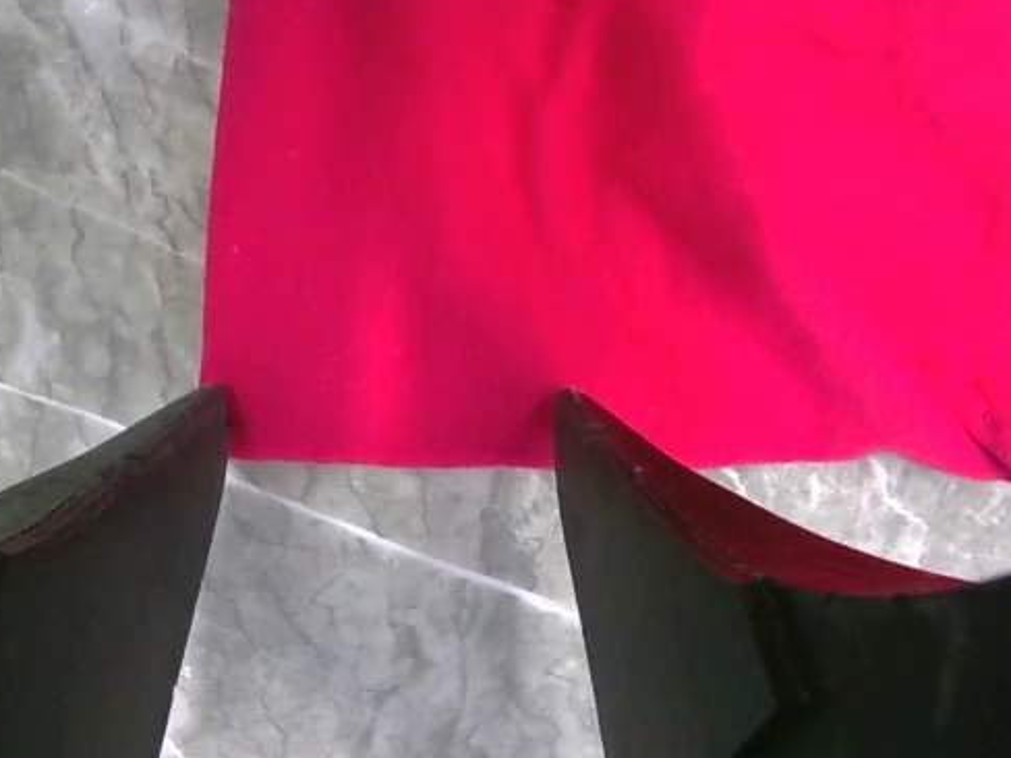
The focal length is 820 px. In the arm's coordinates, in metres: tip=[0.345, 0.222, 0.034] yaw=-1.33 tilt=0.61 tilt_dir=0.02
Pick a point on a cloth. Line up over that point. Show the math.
Cloth: at (659, 114)
Where the gripper would land: (380, 388)
Error right in the image ~ 0.052 m
Error up in the image ~ 0.051 m
Image right, in the arm's axes = (cos(yaw), sin(yaw)) = (cos(-1.33), sin(-1.33)) = (0.238, -0.971)
Image up, in the arm's axes = (-sin(yaw), cos(yaw)) = (0.971, 0.238)
Move = error right * image right + error up * image up = 0.052 * (0.238, -0.971) + 0.051 * (0.971, 0.238) = (0.062, -0.038) m
Target = tip + move = (0.345, 0.222) + (0.062, -0.038) = (0.407, 0.184) m
Distance to move = sqrt(0.062**2 + (-0.038)**2) = 0.073 m
Lined up before the move (within 0.02 m)? 0.073 >= 0.02, so no
